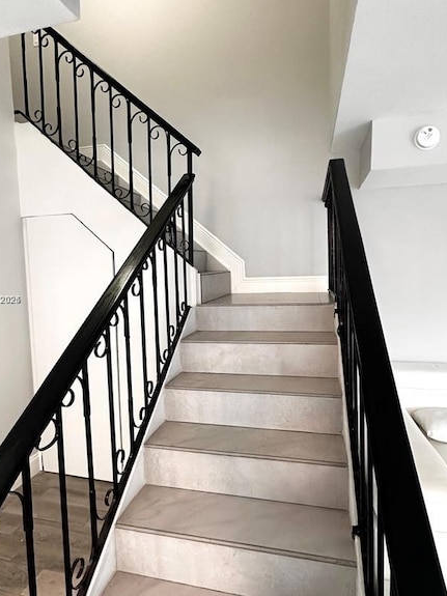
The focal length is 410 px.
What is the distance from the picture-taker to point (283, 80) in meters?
3.66

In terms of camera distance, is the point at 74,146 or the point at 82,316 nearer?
the point at 82,316

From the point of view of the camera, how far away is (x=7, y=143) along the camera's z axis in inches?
111

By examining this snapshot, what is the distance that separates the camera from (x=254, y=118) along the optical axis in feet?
12.3

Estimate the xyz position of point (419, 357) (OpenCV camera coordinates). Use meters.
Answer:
(1.69, 0.51, 3.60)

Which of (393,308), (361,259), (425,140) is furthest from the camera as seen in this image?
(393,308)

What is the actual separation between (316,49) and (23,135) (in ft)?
8.19

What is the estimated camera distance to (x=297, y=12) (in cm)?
353

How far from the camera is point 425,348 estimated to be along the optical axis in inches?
141

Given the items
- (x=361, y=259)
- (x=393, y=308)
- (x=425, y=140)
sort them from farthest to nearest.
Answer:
(x=393, y=308) → (x=425, y=140) → (x=361, y=259)

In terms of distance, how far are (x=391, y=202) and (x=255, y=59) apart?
5.70 ft

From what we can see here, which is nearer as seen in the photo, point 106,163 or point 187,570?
point 187,570

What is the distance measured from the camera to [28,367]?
2.99 metres

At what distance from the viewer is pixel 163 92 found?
397 centimetres

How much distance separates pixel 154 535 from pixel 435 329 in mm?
2964

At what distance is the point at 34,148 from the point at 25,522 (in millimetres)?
2517

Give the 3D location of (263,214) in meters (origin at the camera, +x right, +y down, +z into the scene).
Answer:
(0.37, -0.77, 3.83)

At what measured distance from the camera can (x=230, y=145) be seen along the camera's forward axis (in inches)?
151

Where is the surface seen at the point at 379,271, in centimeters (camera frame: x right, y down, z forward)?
(134, -23, 360)

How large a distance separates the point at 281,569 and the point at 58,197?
101 inches

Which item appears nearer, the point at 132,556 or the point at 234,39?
the point at 132,556

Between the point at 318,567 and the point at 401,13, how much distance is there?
203 centimetres

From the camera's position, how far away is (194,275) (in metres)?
2.68
